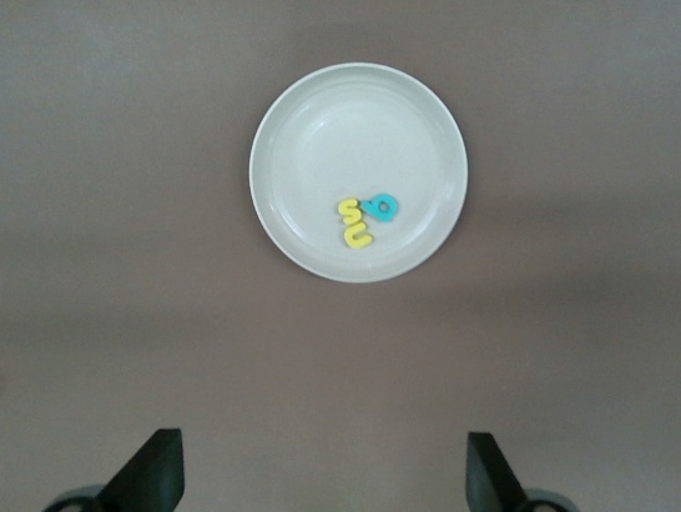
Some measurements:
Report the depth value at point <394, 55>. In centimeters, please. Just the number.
43.1
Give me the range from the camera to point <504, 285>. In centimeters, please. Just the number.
48.7
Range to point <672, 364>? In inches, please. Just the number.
19.8
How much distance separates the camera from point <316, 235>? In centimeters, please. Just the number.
47.6
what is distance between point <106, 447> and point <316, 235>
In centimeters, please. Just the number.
35.9
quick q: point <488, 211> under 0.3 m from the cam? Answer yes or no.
no
